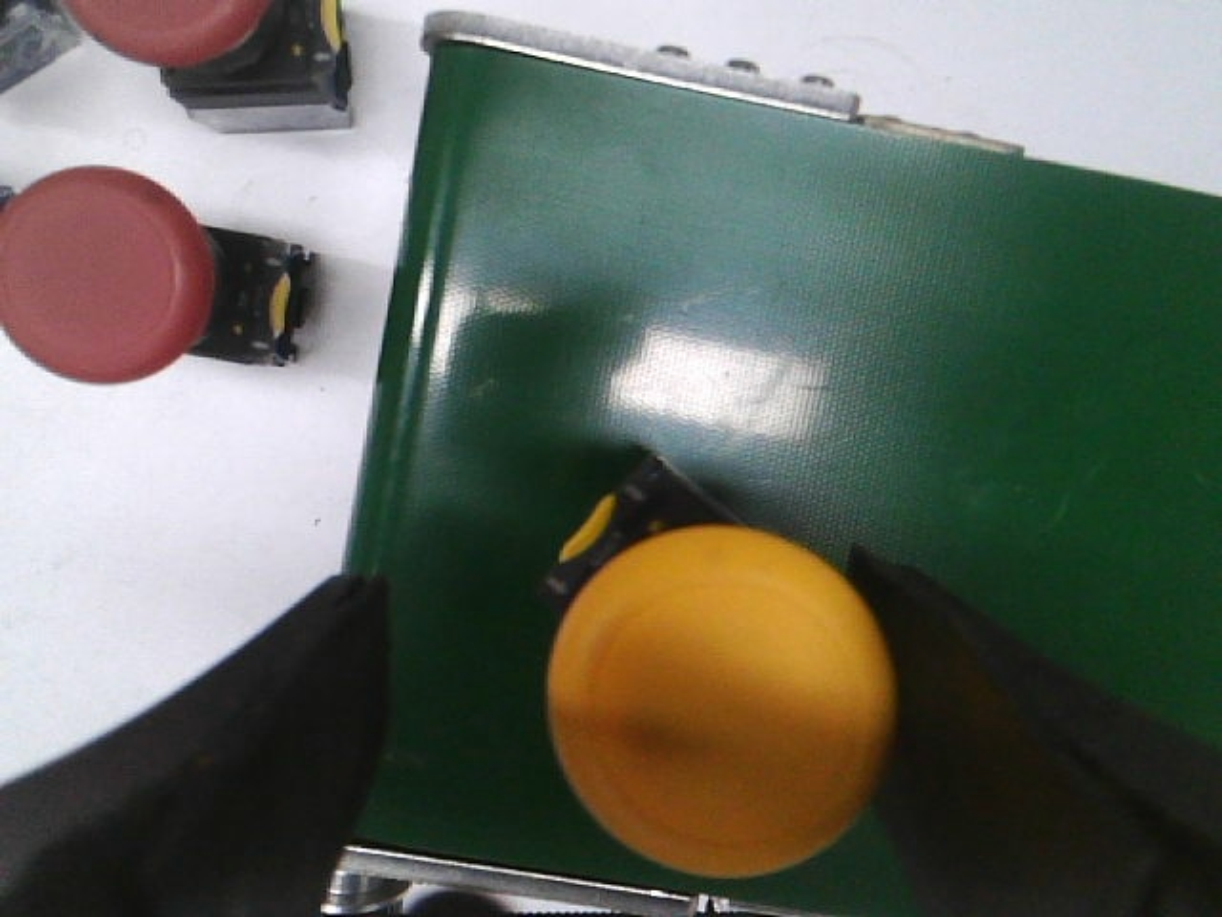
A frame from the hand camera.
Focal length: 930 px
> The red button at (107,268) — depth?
6.4 in
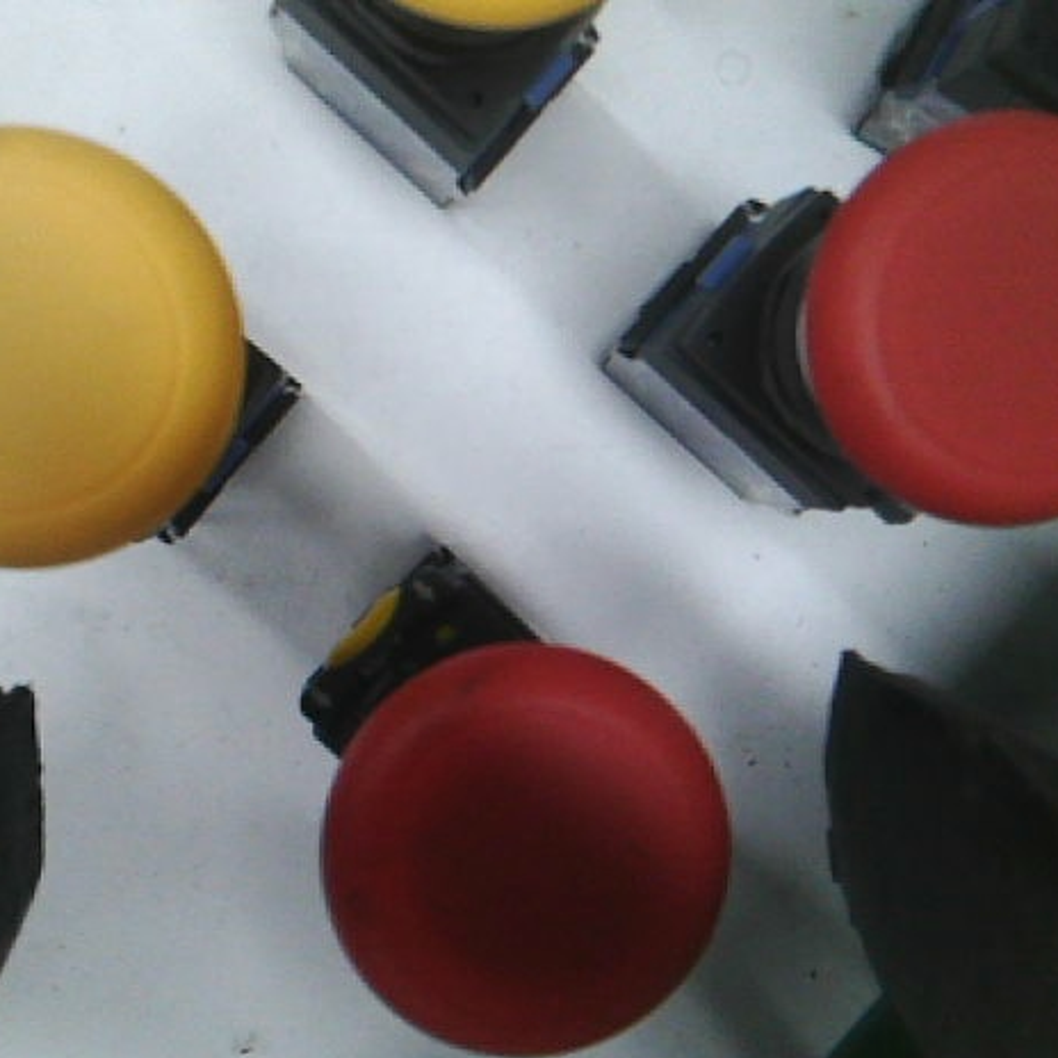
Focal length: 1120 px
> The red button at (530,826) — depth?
4.0 in
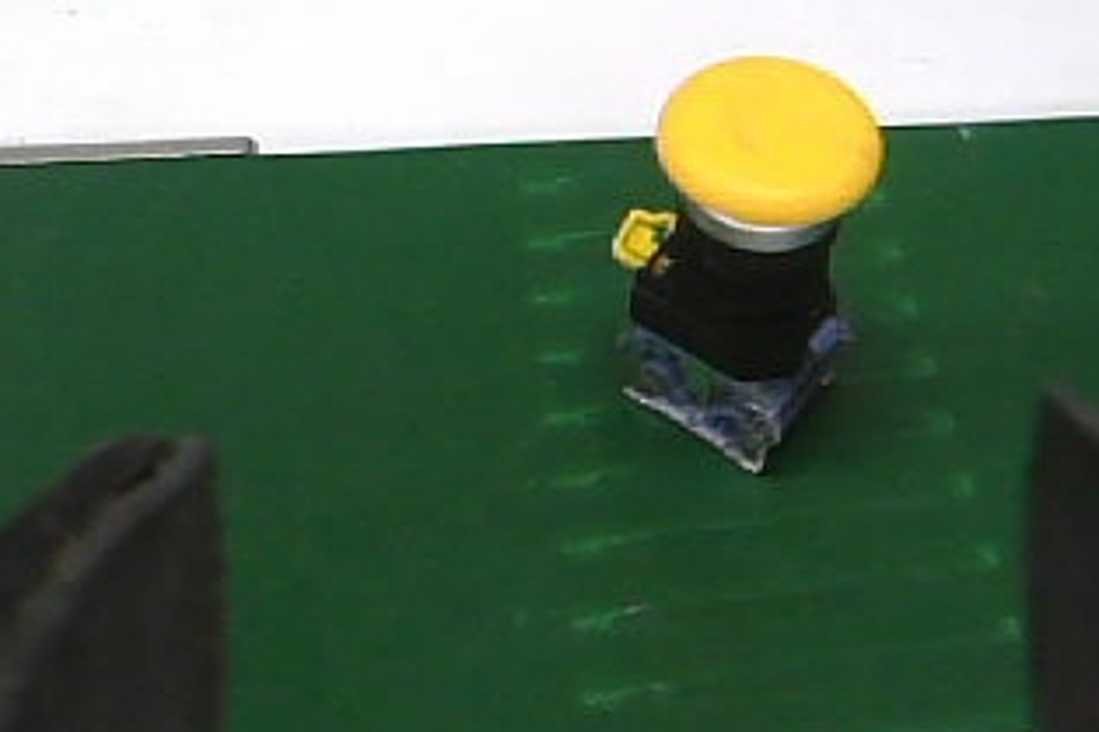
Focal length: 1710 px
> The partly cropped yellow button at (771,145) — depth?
11.3 in
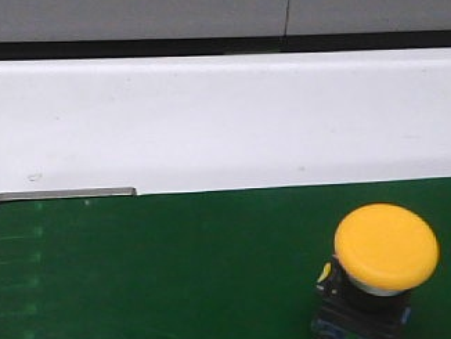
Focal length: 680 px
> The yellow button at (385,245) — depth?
10.4 in
